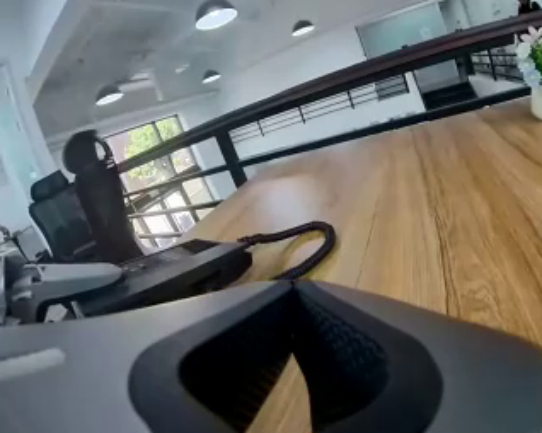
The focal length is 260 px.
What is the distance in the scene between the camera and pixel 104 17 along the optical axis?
2.912 meters

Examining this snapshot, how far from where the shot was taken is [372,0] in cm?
408.4

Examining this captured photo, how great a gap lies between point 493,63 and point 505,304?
15.955 ft

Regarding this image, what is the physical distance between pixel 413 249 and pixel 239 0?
585.5 cm

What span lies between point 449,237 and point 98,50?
18.599 ft

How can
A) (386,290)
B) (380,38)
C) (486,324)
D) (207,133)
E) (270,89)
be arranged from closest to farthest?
(486,324) < (386,290) < (207,133) < (380,38) < (270,89)

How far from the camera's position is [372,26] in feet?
15.319

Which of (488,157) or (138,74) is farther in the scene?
(138,74)

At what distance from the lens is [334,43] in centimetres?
503.0

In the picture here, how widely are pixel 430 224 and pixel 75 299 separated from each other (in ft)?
1.324

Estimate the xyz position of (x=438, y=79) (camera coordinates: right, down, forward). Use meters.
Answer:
(3.886, -3.011, 4.616)

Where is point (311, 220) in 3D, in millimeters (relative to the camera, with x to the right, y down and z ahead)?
(69, 8, 446)

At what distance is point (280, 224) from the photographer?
0.481 m

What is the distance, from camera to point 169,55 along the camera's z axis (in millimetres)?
5000

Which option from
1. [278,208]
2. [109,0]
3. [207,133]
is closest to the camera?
[278,208]

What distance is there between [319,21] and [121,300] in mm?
6569

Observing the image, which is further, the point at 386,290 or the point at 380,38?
the point at 380,38

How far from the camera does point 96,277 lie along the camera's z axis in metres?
0.217

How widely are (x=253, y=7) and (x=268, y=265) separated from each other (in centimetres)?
623.4

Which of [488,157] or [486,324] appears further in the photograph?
[488,157]

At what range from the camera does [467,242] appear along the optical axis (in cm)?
24.9

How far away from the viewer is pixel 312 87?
0.816m

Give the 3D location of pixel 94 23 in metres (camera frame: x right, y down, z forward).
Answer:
(-2.892, -2.827, 2.909)
